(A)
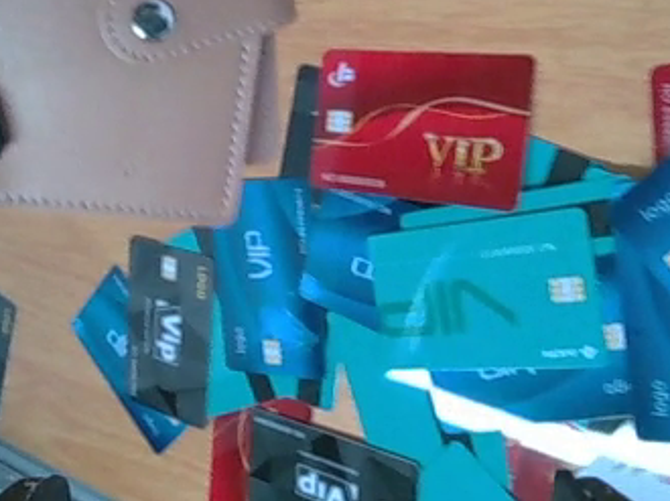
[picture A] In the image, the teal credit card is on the right.
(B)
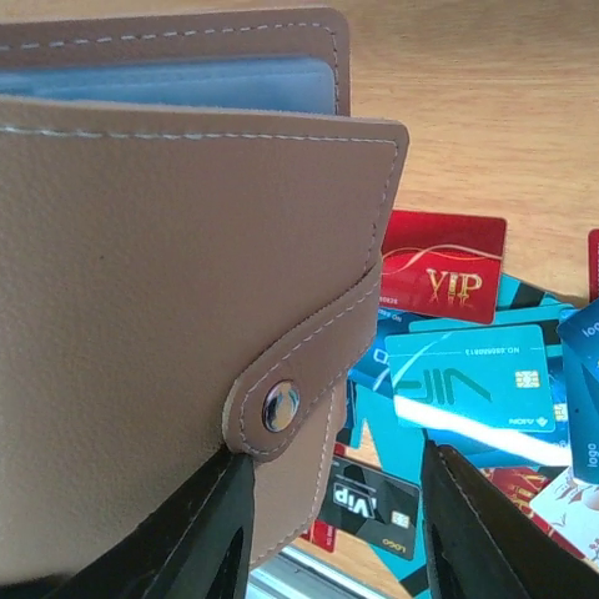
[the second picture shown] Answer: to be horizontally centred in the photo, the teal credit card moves left.
